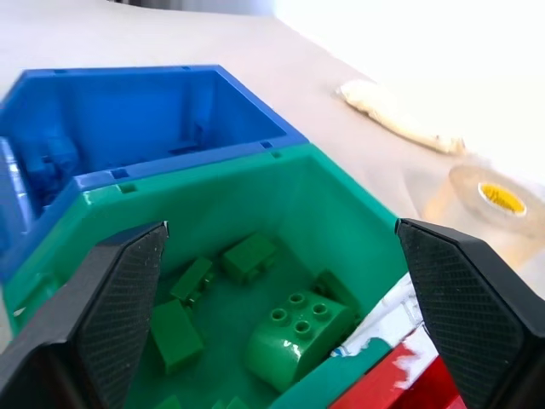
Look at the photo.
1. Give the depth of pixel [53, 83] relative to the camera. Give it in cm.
20.6
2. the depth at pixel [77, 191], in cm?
14.1
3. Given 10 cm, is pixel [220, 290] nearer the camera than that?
no
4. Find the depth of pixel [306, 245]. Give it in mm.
233
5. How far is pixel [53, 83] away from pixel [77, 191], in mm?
108
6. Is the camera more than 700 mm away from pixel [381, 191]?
no
